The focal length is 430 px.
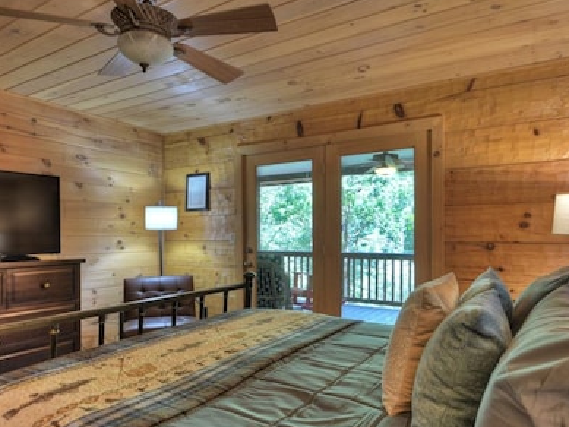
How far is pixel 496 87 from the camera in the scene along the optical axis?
327 cm

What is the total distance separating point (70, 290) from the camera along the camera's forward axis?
3280 mm

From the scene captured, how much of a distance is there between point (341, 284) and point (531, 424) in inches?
123

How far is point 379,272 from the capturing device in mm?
3728

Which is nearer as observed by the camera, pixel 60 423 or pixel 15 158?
pixel 60 423

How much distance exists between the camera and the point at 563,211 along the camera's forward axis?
2.59 m

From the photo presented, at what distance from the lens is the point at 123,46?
1.83m

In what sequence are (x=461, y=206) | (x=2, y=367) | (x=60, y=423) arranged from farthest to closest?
(x=461, y=206), (x=2, y=367), (x=60, y=423)

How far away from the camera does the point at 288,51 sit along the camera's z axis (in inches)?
110

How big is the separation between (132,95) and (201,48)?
1.13 meters

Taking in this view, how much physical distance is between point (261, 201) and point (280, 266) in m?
0.68

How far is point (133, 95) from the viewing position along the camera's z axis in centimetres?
354

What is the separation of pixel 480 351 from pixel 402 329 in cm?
32

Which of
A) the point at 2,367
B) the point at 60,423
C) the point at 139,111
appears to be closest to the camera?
the point at 60,423

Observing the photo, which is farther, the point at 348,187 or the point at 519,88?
the point at 348,187

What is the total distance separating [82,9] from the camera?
220 cm

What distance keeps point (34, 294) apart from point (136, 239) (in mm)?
1527

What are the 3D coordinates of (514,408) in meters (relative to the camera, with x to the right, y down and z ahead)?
(0.36, 0.31, 0.70)

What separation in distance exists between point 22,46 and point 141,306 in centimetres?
179

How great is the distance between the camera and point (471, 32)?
262 centimetres

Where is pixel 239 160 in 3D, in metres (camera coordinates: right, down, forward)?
(-0.47, -0.53, 4.35)

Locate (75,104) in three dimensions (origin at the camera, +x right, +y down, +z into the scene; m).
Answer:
(-1.85, -0.96, 3.76)

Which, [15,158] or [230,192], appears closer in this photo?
[15,158]
